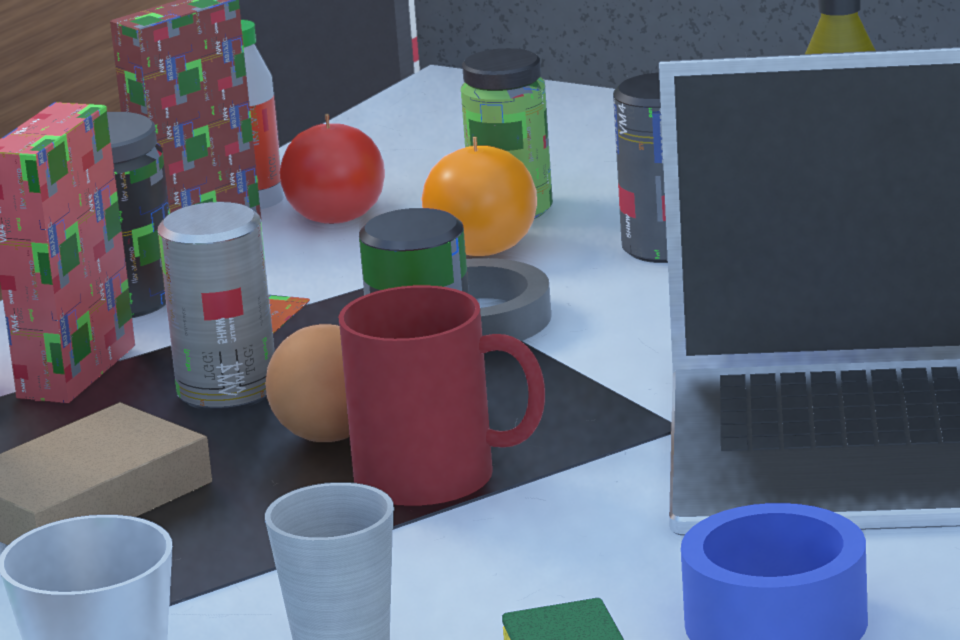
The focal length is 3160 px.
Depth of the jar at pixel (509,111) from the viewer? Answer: 7 feet
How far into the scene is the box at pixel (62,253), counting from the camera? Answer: 7 feet
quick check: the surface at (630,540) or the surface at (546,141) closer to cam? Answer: the surface at (630,540)
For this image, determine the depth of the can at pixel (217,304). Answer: 7 feet
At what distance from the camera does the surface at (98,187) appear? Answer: 7 feet
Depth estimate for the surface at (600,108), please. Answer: 8 feet
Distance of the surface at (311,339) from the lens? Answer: 6 feet
